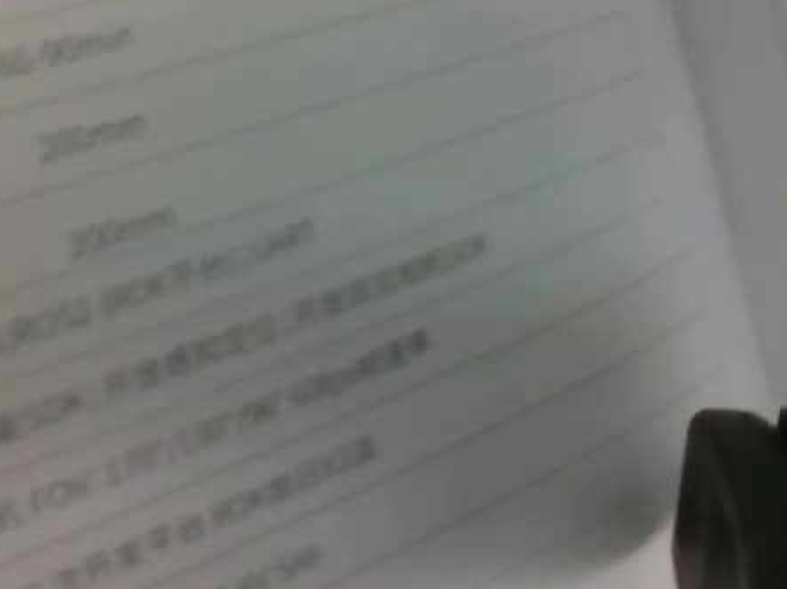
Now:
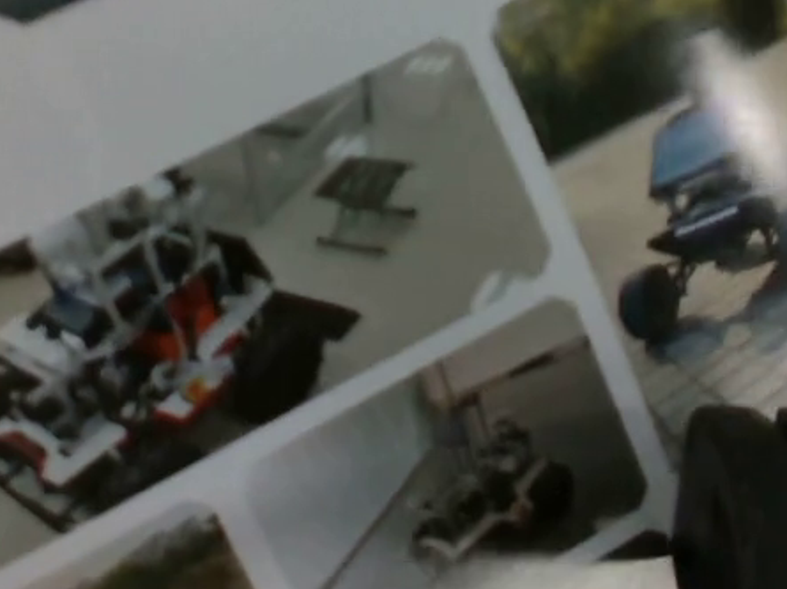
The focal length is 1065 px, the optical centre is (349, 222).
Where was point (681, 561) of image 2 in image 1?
on the gripper
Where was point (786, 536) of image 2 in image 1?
on the gripper
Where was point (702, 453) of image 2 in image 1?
on the gripper
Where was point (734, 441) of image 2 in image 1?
on the gripper
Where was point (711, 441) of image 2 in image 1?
on the gripper
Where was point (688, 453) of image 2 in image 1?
on the gripper
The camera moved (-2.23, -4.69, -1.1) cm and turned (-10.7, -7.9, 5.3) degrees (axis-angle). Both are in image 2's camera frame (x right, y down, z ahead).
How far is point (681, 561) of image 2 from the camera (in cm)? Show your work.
Same point in image 1: it moves with the camera, so can't triangulate
Estimated depth ≈ 11.2 cm
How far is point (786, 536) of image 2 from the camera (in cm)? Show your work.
Same point in image 1: it moves with the camera, so can't triangulate
Estimated depth ≈ 8.4 cm
